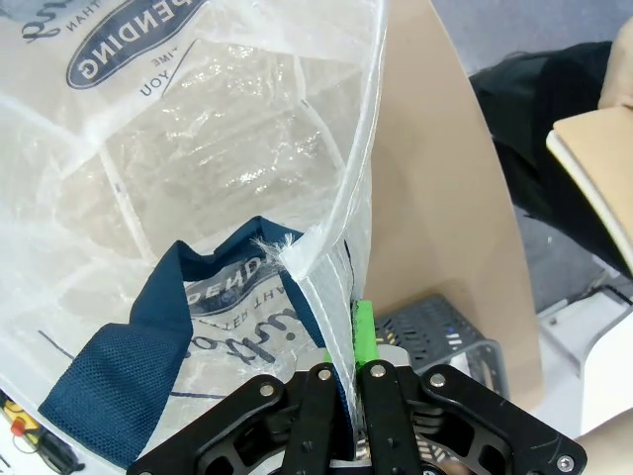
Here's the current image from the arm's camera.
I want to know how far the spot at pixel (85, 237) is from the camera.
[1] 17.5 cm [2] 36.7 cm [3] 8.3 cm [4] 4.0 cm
[2]
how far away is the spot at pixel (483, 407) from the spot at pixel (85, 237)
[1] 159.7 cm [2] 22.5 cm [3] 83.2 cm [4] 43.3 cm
[4]
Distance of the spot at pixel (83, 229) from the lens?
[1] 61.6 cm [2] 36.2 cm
[2]
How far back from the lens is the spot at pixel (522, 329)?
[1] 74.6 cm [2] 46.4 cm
[2]
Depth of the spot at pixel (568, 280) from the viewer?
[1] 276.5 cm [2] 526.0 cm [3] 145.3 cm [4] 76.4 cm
[3]
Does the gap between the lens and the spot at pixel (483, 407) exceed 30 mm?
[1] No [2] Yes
[2]
